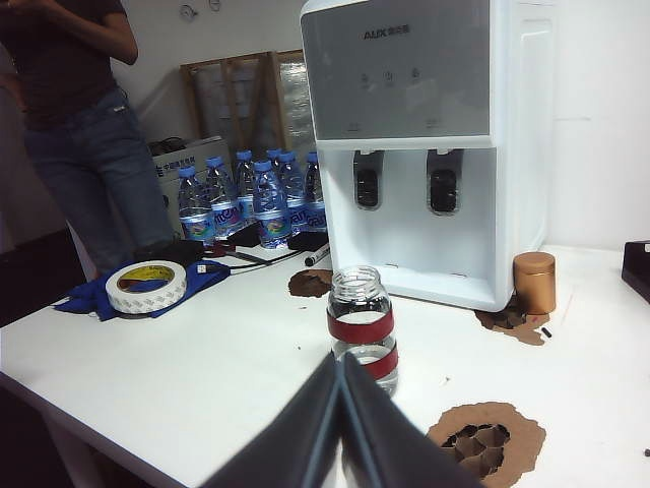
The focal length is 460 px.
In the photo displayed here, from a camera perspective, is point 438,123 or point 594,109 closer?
point 438,123

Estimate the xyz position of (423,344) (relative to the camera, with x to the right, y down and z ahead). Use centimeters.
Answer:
(10.7, 11.8, 53.9)

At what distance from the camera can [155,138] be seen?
8.994 ft

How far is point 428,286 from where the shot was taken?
2.080 feet

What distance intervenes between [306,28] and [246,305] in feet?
1.258

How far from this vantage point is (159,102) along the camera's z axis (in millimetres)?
2742

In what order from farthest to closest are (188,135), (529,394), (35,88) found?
(188,135), (35,88), (529,394)

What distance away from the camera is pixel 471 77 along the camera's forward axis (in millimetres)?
473

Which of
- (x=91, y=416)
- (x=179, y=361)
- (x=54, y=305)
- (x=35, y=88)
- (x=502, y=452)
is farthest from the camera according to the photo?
(x=35, y=88)

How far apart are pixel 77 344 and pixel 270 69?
204.7 cm

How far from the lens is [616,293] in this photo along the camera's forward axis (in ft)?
1.923

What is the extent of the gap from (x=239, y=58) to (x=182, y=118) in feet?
1.876

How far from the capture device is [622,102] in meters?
0.634

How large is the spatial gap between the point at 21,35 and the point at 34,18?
64 mm

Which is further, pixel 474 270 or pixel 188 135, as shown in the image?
pixel 188 135

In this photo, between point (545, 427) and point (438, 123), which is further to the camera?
point (438, 123)

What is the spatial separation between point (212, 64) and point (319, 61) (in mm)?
2306

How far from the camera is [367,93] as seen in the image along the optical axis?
21.34 inches

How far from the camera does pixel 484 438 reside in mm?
399

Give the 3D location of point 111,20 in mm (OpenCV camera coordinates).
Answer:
(-643, -650, 1359)

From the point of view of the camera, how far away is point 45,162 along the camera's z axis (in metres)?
1.459

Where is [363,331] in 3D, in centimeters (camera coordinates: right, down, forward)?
(2.9, 7.9, 41.3)

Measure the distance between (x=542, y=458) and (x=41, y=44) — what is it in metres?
1.524
